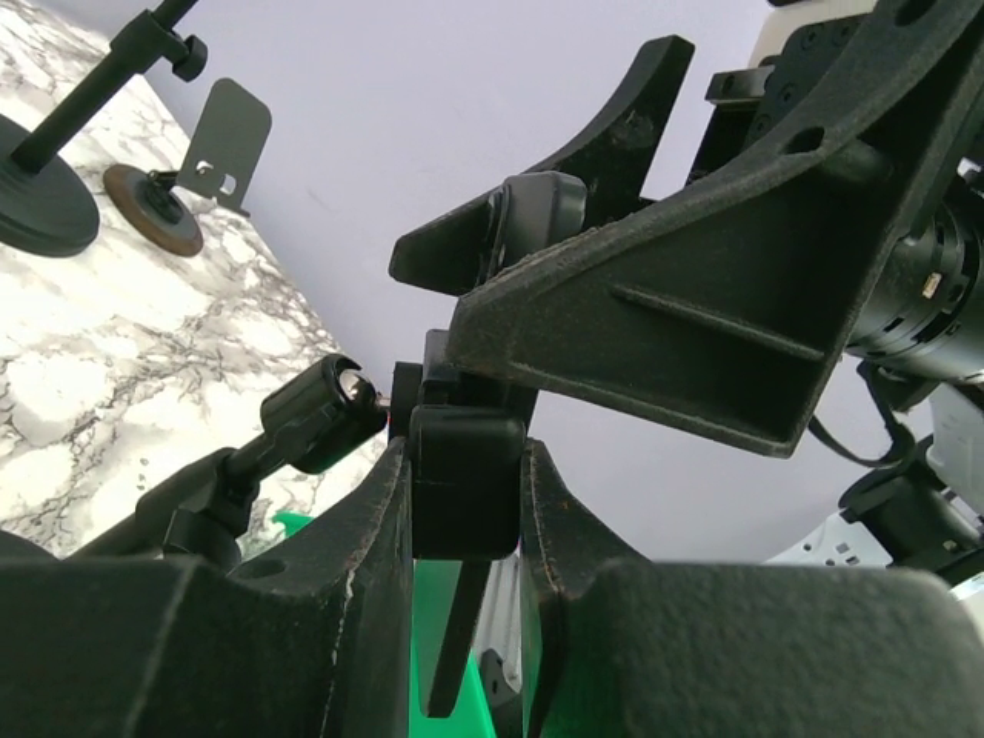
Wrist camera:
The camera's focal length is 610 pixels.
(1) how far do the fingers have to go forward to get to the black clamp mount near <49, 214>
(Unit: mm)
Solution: 244
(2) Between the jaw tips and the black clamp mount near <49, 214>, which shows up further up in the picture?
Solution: the black clamp mount near <49, 214>
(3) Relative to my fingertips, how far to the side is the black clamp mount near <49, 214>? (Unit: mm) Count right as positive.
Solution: -280
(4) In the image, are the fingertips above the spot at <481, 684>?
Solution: yes
